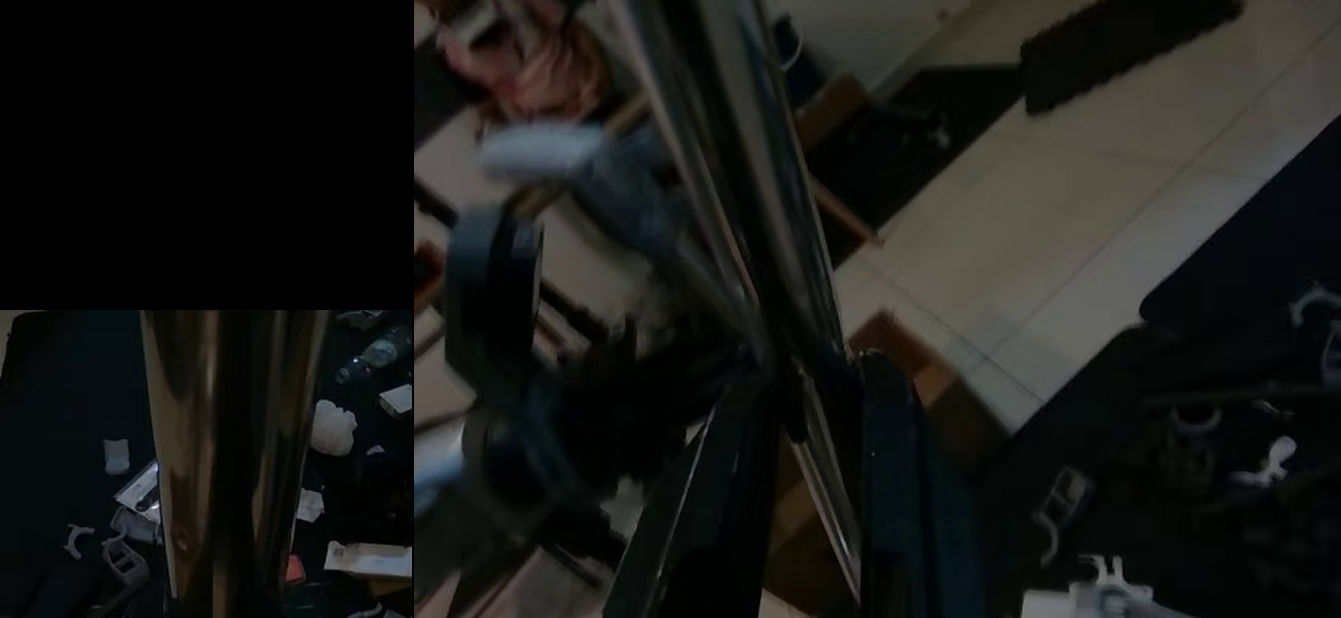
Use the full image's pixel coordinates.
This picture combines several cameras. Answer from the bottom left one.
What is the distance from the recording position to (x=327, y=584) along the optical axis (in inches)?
31.13

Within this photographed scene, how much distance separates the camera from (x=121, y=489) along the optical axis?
0.93 meters

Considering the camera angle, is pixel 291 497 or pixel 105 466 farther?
pixel 105 466

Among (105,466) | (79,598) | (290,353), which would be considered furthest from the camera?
(105,466)

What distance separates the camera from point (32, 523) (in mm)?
904

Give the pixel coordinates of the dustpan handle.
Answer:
(217, 554)

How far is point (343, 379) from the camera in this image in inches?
43.33

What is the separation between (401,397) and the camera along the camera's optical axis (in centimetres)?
104.2

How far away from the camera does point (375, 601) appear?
2.515 feet

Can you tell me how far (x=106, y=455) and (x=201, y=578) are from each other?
94.4 centimetres

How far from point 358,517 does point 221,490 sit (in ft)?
2.47

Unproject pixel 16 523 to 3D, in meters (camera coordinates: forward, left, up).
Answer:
(0.907, 0.317, -0.100)

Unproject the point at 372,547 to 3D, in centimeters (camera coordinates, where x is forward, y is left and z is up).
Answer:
(78.3, -23.6, -11.8)

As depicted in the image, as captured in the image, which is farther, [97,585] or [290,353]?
[97,585]

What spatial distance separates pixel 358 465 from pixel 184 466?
73.6 cm

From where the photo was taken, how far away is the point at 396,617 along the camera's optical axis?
0.74 m

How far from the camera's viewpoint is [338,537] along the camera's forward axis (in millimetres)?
813

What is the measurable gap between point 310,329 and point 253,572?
32mm
